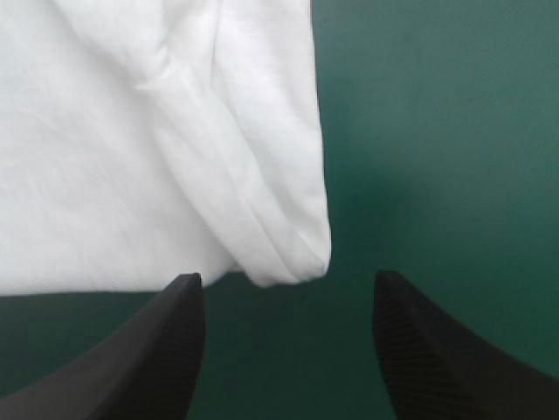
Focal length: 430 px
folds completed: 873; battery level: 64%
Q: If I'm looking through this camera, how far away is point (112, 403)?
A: 6.4cm.
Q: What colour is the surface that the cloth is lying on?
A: The surface is dark green.
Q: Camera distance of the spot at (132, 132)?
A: 16.3cm.
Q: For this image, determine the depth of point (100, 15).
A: 14.2cm.
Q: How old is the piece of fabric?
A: Can't tell from the photo.
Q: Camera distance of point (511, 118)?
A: 16.3cm.
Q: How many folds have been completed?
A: 873 folds have been completed.
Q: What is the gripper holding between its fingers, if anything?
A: Nothing; it's empty.
